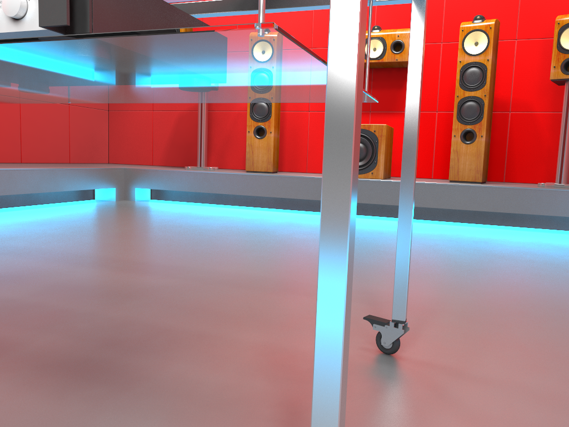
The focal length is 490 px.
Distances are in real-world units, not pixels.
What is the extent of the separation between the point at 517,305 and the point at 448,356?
0.48 meters

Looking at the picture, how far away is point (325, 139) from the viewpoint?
40 cm

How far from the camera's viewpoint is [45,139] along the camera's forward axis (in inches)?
158

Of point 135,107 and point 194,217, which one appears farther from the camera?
point 135,107

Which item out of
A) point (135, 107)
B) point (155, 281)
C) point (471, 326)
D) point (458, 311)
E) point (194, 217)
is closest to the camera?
point (471, 326)

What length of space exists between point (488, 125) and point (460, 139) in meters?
0.19

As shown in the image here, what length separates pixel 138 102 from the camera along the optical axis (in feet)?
3.51

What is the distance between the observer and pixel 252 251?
1.94 m

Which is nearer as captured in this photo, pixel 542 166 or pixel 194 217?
pixel 194 217

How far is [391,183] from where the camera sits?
121 inches

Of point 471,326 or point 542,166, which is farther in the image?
point 542,166

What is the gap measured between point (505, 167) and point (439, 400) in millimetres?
3159

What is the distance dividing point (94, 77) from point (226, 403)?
1.71 feet

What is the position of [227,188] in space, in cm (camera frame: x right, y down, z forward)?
(-40, -17, 346)

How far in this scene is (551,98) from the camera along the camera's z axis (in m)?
3.41

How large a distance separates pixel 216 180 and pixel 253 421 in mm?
2875

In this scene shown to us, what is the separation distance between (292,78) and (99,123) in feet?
14.2

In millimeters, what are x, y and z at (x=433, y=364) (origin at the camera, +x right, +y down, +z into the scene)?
(274, 278, 909)

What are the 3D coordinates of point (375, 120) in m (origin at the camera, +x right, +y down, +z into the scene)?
(0.71, -0.73, 3.84)

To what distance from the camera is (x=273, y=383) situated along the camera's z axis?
81cm

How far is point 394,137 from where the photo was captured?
12.5ft

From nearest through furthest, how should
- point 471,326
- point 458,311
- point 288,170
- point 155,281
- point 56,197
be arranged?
point 471,326 < point 458,311 < point 155,281 < point 56,197 < point 288,170

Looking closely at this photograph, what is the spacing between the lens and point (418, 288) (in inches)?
57.1
